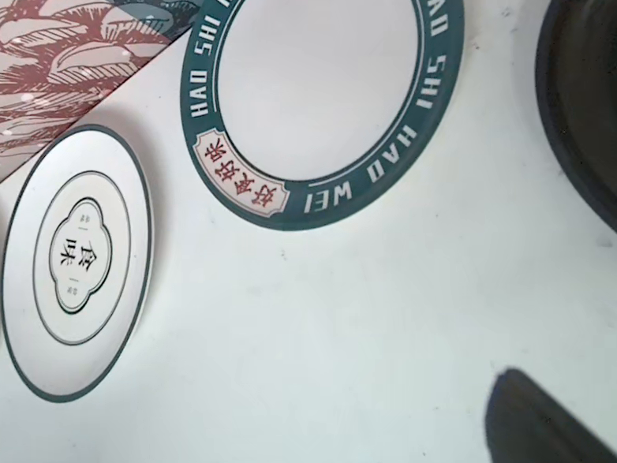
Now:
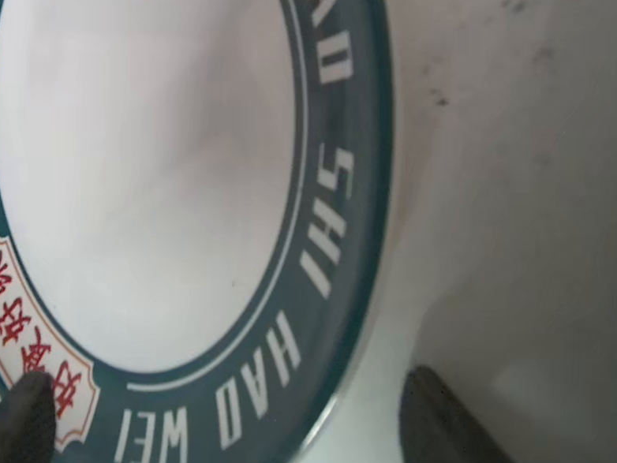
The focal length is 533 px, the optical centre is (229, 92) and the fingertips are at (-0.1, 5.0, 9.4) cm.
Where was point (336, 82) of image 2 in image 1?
[439, 33]
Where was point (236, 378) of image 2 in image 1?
[379, 158]
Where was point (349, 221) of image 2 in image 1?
[442, 80]
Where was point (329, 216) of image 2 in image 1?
[432, 81]
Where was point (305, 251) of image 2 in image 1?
[419, 98]
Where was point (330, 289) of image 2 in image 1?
[432, 105]
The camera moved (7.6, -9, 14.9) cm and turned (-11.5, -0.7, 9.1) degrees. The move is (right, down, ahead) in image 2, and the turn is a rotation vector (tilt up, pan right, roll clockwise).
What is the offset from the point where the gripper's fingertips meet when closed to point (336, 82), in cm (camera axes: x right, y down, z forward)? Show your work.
In image 1: (439, 33)
Lens distortion: small
Without the rotation = (439, 33) rotated by (11.5, 0.7, -9.1) degrees = (436, -115)
Disparity in y = -115 - 82 = -197 px
Pixels from centre = -115 - 92 = -207 px
Depth = (focal length * move down - pixels from centre * move ahead) / disparity = (533 * (-9) - (-207) * 14.9) / (-197) = (-4797 - (-3084.3)) / (-197) = -1712.7 / (-197) = 8.7 cm
Right of the camera = (x - centre x) * depth / focal length = (336 - 229) * 8.7 / 533 = 1.7 cm
Down from the camera = (y - centre y) * depth / focal length = (82 - 92) * 8.7 / 533 = -0.2 cm
Offset = (right, down, depth) - fingertips = (1.7, -0.2, 8.7) - (-0.1, 5.0, 9.4) = (1.8, -5.2, -0.7) cm
Would closing now pinch that exact spot? no
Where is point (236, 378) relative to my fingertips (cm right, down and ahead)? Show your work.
In image 1: (379, 158)
Lens distortion: small
Without the rotation = (379, 158) rotated by (11.5, 0.7, -9.1) degrees = (386, 26)
Disparity in y = 26 - 378 = -352 px
Pixels from centre = 26 - 92 = -66 px
Depth = (focal length * move down - pixels from centre * move ahead) / disparity = (533 * (-9) - (-66) * 14.9) / (-352) = (-4797 - (-983.4)) / (-352) = -3813.6 / (-352) = 10.8 cm
Right of the camera: about 0.1 cm
Down from the camera: about 5.4 cm
Offset = (right, down, depth) - fingertips = (0.1, 5.4, 10.8) - (-0.1, 5.0, 9.4) = (0.2, 0.4, 1.4) cm
Would closing now pinch that exact spot? maybe
